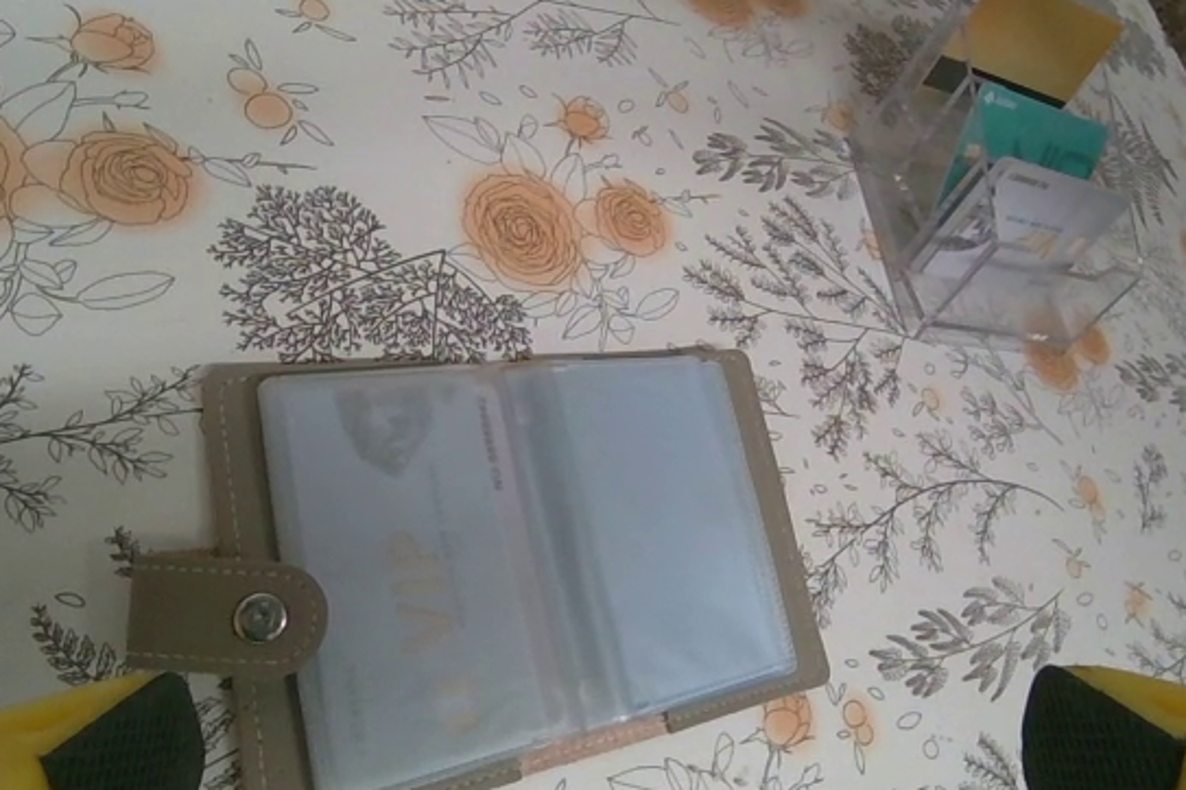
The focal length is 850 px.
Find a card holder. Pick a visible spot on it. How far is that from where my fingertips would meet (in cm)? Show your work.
Where the fingertips would meet: at (609, 711), depth ≈ 9.4 cm
Card holder: at (636, 640), depth ≈ 21.5 cm
Ahead = object depth - fingertip depth = 21.5 - 9.4 = 12.1 cm
Right of the fingertips ≈ 0.9 cm
Down from the fingertips ≈ 2.6 cm
Straight-line distance = √(ahead² + right² + down²) = √(12.1² + 0.9² + 2.6²) = 12.4 cm
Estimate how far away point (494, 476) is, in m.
0.217
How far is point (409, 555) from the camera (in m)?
0.198
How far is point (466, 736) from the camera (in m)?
0.185
